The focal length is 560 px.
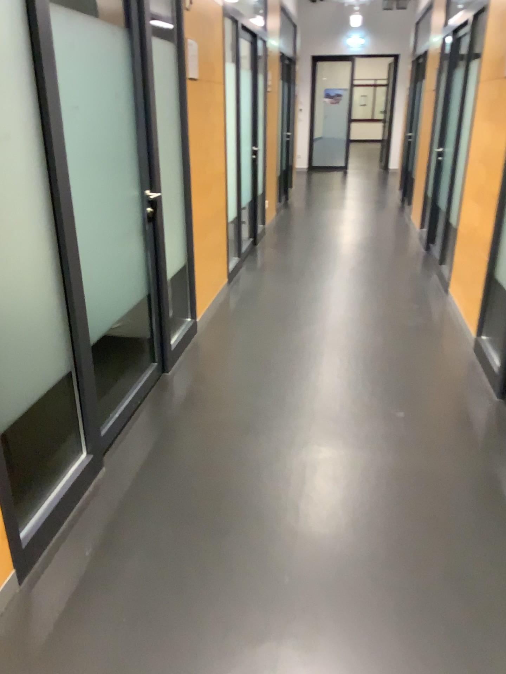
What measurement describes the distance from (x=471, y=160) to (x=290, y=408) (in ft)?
7.43

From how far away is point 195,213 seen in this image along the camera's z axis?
3514mm

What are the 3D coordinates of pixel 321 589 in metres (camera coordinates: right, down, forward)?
(0.22, 0.83, 1.77)

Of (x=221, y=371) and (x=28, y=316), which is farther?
(x=221, y=371)

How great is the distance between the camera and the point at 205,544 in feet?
6.39

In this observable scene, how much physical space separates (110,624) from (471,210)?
3.38m

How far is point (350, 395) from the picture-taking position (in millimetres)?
2949

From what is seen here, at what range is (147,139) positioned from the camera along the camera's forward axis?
104 inches

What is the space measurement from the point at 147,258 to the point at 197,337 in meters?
0.95

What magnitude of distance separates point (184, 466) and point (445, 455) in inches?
45.0

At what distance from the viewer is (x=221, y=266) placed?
4.12 metres

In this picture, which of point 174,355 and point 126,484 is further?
point 174,355

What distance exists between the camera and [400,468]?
2357mm

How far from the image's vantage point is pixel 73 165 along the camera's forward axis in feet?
6.49

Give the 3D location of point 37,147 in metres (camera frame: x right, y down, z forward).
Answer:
(-0.68, -0.58, 1.76)

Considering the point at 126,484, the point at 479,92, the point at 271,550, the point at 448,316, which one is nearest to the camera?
the point at 271,550

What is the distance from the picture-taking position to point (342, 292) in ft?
15.0

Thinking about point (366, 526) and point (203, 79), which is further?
point (203, 79)

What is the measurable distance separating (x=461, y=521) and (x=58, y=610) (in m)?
1.42

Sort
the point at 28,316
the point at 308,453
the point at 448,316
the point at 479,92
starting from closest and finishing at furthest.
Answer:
1. the point at 28,316
2. the point at 308,453
3. the point at 479,92
4. the point at 448,316

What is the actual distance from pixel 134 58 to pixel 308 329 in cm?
200

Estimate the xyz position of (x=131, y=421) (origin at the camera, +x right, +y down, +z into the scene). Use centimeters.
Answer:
(-58, 44, 269)

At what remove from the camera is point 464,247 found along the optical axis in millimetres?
3939
